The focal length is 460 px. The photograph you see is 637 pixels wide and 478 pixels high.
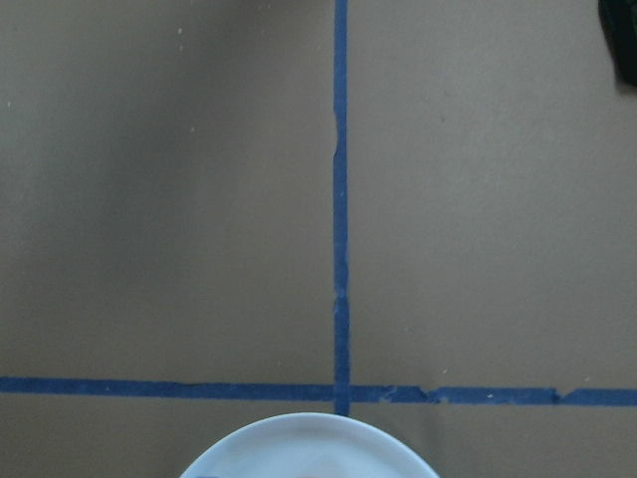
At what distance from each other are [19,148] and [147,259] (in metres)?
0.144

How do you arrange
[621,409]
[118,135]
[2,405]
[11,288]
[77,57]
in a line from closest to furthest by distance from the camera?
[621,409] → [2,405] → [11,288] → [118,135] → [77,57]

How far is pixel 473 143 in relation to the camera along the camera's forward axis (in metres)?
0.325

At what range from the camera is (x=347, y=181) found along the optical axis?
32.4 centimetres

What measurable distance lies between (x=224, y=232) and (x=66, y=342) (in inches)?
4.98

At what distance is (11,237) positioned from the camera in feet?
1.087

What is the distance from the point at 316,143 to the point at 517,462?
240 mm

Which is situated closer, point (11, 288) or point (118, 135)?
point (11, 288)

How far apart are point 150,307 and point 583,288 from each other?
0.281m

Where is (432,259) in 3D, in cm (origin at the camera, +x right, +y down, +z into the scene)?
(7.4, 1.4, 30.3)

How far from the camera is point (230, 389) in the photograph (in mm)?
289

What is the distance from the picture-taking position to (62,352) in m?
0.304

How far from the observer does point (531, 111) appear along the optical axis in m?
0.329

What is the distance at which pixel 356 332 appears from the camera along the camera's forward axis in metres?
0.293

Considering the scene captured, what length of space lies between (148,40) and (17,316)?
0.762ft

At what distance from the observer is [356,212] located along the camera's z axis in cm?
31.7

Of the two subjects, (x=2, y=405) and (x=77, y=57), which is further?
(x=77, y=57)

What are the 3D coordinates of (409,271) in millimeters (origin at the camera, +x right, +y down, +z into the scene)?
(59, 22, 302)

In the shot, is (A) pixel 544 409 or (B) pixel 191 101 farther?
(B) pixel 191 101

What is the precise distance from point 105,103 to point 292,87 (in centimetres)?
14.7

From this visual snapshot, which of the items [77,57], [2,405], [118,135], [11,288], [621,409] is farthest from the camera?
[77,57]

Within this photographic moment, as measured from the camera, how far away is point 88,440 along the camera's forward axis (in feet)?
0.939

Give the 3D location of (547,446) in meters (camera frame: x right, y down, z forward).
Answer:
(0.132, 0.121, 0.266)
